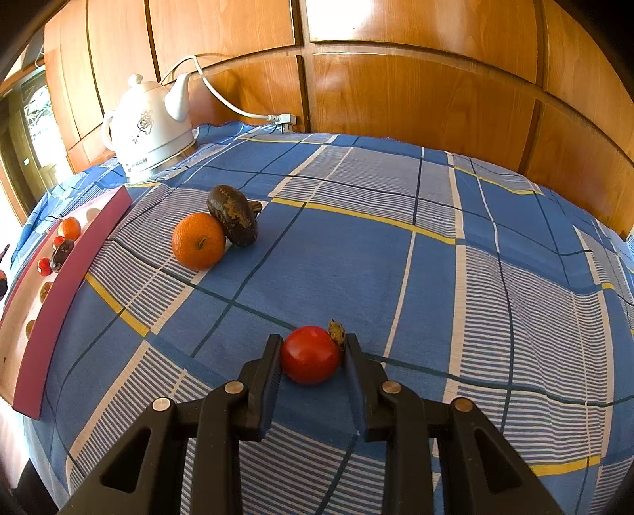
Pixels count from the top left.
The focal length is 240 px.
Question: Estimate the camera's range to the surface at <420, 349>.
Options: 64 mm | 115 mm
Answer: 115 mm

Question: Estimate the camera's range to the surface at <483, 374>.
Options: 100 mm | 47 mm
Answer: 100 mm

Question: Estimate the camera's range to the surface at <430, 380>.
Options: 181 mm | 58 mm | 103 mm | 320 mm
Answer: 103 mm

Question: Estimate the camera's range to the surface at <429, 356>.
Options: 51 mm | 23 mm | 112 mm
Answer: 112 mm

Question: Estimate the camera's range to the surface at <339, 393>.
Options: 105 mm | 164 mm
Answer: 105 mm

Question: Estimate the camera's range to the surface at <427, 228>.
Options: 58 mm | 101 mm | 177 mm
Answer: 177 mm

